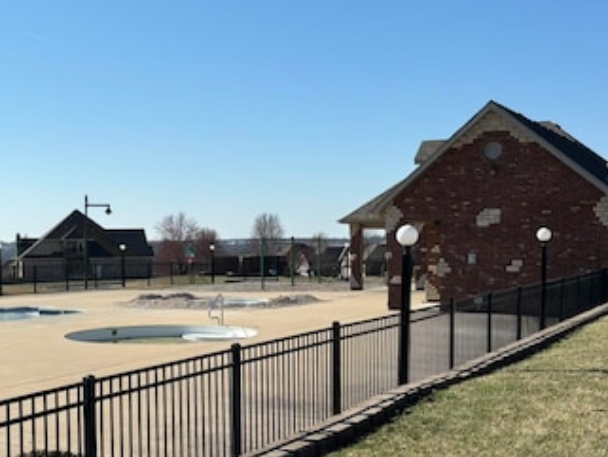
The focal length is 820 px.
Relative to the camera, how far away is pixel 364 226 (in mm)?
36371

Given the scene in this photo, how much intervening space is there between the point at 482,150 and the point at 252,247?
168 ft

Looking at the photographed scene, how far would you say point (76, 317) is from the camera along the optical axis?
2699cm

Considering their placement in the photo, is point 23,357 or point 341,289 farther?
point 341,289

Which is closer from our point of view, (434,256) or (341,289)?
(434,256)

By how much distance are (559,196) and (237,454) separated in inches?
816

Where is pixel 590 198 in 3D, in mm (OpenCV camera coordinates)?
(8293, -819, 25562)

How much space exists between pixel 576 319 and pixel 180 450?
1303 cm

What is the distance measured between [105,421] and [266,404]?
2.04 metres

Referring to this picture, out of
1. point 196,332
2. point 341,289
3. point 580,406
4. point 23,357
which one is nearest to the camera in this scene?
point 580,406

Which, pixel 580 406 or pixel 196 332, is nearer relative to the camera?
pixel 580 406

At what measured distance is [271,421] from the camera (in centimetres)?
928

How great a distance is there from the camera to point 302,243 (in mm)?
61715

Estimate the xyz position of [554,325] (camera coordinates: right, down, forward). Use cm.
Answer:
(547, 217, 1889)

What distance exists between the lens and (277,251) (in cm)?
7274

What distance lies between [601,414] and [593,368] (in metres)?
3.17

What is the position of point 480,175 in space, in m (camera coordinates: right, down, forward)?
(5.37, -1.58, 26.60)

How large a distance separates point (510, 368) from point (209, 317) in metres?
15.0

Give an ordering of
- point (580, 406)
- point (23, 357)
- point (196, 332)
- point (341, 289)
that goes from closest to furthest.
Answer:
point (580, 406) → point (23, 357) → point (196, 332) → point (341, 289)

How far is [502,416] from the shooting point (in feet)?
28.4

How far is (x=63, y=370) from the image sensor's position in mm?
14303

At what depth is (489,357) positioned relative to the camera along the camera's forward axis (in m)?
12.8

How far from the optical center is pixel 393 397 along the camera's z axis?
9263 millimetres
